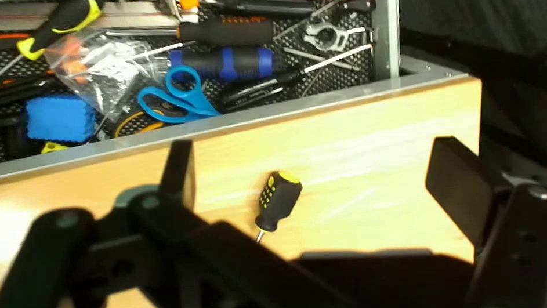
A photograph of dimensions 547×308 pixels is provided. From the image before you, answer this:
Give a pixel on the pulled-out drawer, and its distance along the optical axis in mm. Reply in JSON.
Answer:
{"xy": [390, 14], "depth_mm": 485}

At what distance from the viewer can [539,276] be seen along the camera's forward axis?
80 mm

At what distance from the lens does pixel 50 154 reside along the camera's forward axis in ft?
1.462

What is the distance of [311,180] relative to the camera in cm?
42.6

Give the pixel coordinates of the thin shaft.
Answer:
(259, 237)

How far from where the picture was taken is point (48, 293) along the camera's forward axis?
0.251 ft

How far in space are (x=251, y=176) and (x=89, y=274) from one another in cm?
32.1

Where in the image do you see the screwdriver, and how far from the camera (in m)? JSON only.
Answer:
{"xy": [279, 201], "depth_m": 0.411}

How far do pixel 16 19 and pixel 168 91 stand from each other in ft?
0.562

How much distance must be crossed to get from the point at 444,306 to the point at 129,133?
1.537ft

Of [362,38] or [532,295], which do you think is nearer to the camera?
[532,295]

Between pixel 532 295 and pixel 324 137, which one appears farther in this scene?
pixel 324 137

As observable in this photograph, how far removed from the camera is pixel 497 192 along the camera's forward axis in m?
0.119

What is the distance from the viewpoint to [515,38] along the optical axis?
1.462 m

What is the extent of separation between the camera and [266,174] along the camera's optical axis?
0.417 metres

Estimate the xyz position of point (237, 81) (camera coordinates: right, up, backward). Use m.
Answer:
(-0.042, 0.085, -0.495)

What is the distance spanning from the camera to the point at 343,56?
0.524 m

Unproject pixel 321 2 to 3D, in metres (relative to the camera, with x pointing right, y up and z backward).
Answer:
(0.055, 0.177, -0.494)

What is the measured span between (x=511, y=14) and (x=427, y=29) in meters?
0.296

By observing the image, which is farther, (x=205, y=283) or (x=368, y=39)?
(x=368, y=39)
